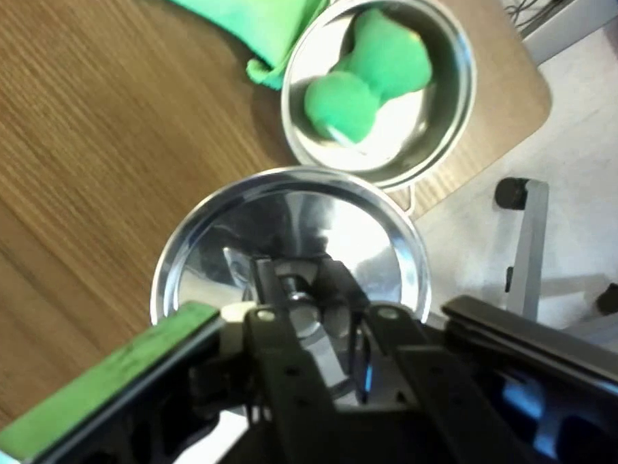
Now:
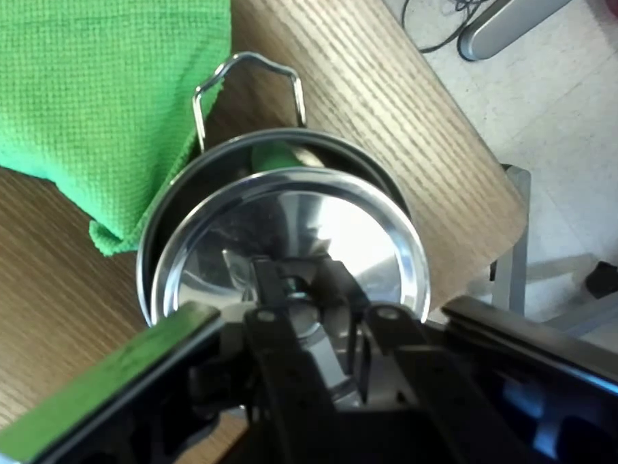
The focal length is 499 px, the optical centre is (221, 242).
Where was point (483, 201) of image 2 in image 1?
[520, 91]
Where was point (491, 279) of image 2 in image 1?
[506, 289]
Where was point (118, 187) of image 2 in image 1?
[280, 36]
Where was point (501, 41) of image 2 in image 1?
hidden
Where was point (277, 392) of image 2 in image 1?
on the gripper
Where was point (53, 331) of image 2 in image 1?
[202, 161]
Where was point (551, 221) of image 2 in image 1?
[566, 238]
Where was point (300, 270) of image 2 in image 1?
moved
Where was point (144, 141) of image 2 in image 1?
[299, 8]
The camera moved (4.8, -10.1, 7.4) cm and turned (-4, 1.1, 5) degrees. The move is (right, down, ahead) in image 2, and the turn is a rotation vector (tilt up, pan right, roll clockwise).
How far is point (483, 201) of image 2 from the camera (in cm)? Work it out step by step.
Same point in image 1: (520, 91)
Lens distortion: small
Without the rotation = (520, 91) rotated by (4, -1.1, -5) degrees = (499, 28)
Disparity in y = 28 - 201 = -173 px
Pixels from centre = 28 - 242 = -214 px
Depth = (focal length · move down - pixels from centre · move ahead) / disparity = (499 · (-10.1) - (-214) · 7.4) / (-173) = (-5039.9 - (-1583.6)) / (-173) = -3456.3 / (-173) = 20.0 cm
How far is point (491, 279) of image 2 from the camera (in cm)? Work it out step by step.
Same point in image 1: (506, 289)
Lens distortion: small
Without the rotation = (506, 289) rotated by (4, -1.1, -5) degrees = (494, 230)
Disparity in y = 230 - 279 = -49 px
Pixels from centre = 230 - 242 = -12 px
Depth = (focal length · move down - pixels from centre · move ahead) / disparity = (499 · (-10.1) - (-12) · 7.4) / (-49) = (-5039.9 - (-88.8)) / (-49) = -4951.1 / (-49) = 101.0 cm
